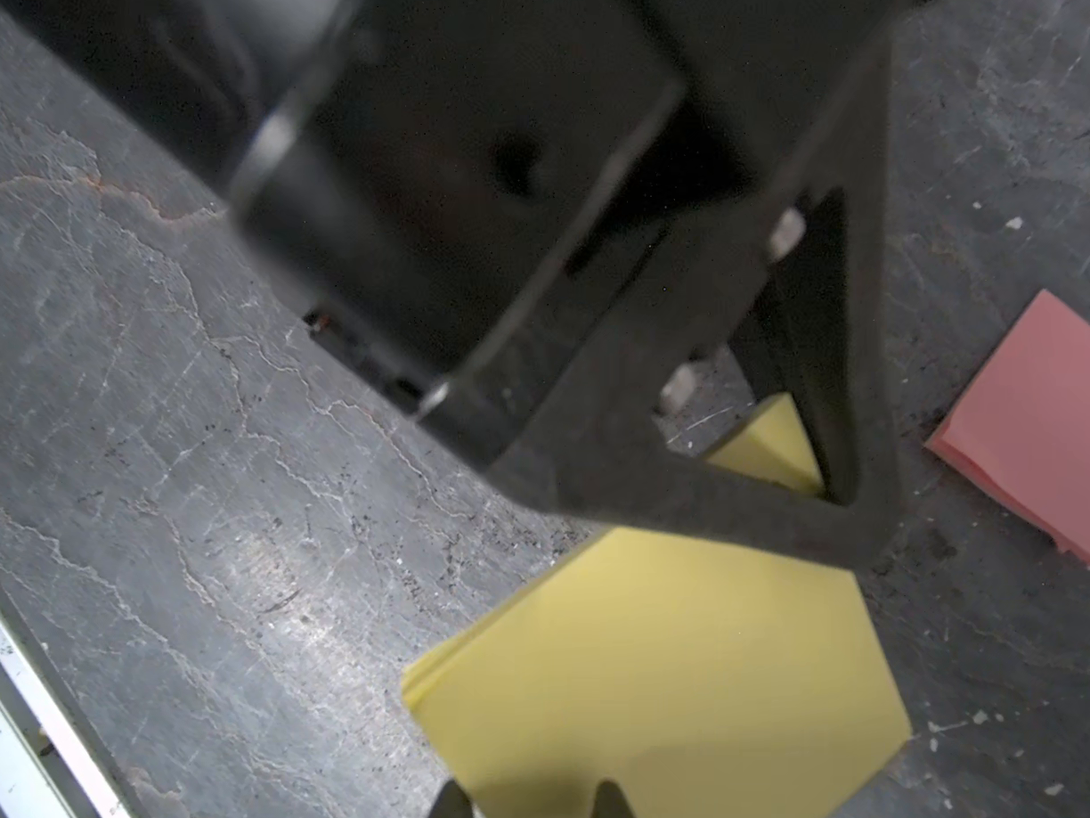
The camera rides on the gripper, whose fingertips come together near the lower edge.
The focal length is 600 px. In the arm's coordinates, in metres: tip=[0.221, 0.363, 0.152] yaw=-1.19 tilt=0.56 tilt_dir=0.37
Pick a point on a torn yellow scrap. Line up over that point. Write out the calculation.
Torn yellow scrap: pixel (681, 670)
Spot straight below the gripper: (544, 807)
Gap right in the image ≈ 0.023 m
Gap up in the image ≈ 0.020 m
Image right, in the arm's axes = (cos(yaw), sin(yaw)) = (cos(-1.19), sin(-1.19)) = (0.372, -0.928)
Image up, in the arm's axes = (-sin(yaw), cos(yaw)) = (0.928, 0.372)
Move = gap right × image right + gap up × image up = 0.023 × (0.372, -0.928) + 0.020 × (0.928, 0.372) = (0.027, -0.014) m
Target = tip + move = (0.221, 0.363) + (0.027, -0.014) = (0.248, 0.349) m
Distance to move = √(0.027² + (-0.014)²) = 0.030 m
Lined up before moving (within 0.02 m)? 0.030 ≥ 0.02, so no
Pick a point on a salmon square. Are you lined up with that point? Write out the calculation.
Salmon square: pixel (1067, 429)
Spot straight below the gripper: (544, 807)
Gap right in the image ≈ 0.206 m
Gap up in the image ≈ 0.079 m
Image right, in the arm's axes = (cos(yaw), sin(yaw)) = (cos(-1.19), sin(-1.19)) = (0.372, -0.928)
Image up, in the arm's axes = (-sin(yaw), cos(yaw)) = (0.928, 0.372)
Move = gap right × image right + gap up × image up = 0.206 × (0.372, -0.928) + 0.079 × (0.928, 0.372) = (0.150, -0.162) m
Target = tip + move = (0.221, 0.363) + (0.150, -0.162) = (0.371, 0.201) m
Distance to move = √(0.150² + (-0.162)²) = 0.221 m
Lined up (within 0.02 m)? 0.221 ≥ 0.02, so no
